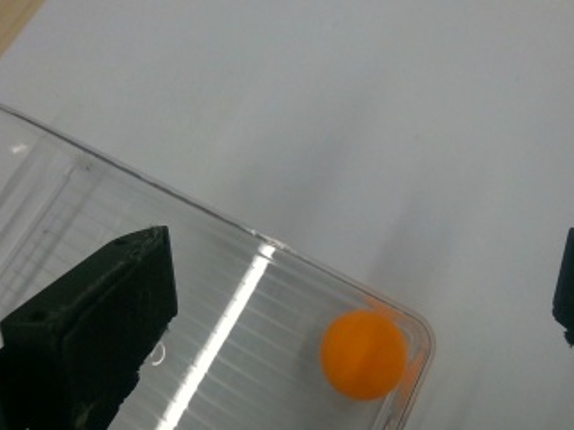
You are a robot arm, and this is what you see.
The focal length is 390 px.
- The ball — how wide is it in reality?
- 0.039 meters.
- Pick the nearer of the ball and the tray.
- The ball.
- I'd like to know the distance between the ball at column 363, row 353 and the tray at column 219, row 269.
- 0.108 meters.
